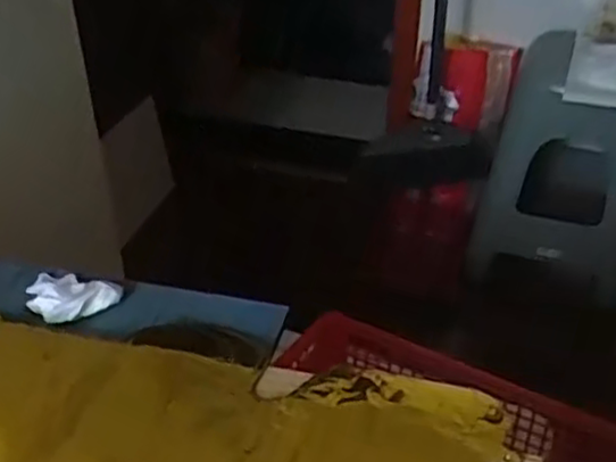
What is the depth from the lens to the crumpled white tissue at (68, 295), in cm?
65.9
